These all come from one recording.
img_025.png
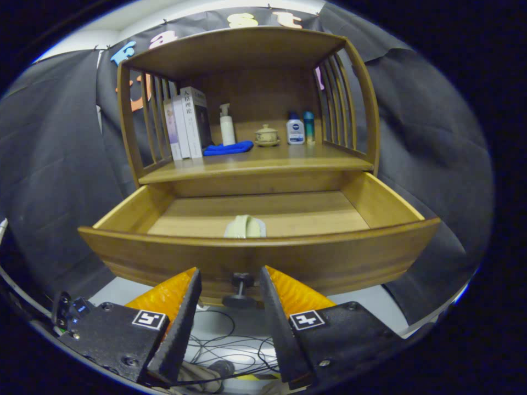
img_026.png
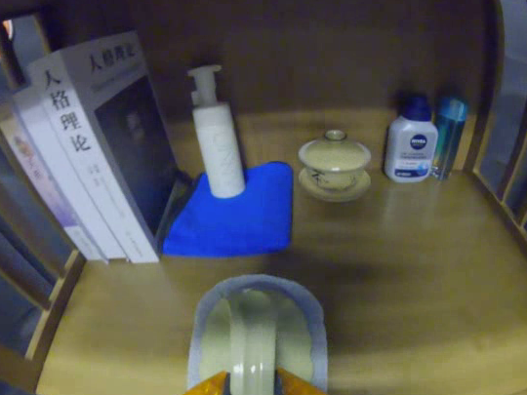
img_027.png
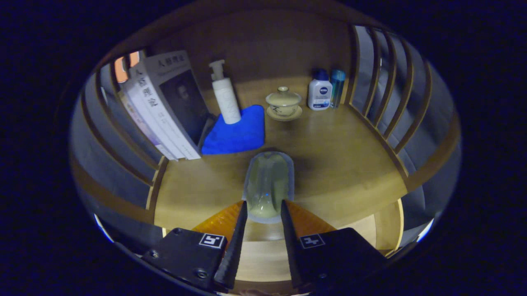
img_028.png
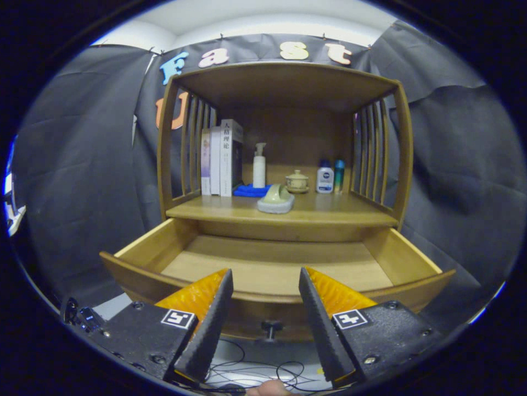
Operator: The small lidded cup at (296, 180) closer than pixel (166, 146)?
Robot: no
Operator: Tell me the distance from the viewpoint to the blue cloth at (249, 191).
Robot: 52.9 cm
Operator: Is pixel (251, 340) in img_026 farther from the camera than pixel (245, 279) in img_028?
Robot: no
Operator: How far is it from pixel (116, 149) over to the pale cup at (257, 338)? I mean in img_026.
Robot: 21.5 cm
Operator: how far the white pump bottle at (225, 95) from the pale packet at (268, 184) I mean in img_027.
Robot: 23.2 cm
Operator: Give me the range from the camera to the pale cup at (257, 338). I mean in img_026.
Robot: 12.6 cm
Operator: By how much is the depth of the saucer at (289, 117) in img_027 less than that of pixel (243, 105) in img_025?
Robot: 25.9 cm
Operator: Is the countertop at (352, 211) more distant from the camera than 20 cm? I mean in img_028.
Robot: yes
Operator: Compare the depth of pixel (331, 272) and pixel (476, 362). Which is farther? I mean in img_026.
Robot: pixel (331, 272)
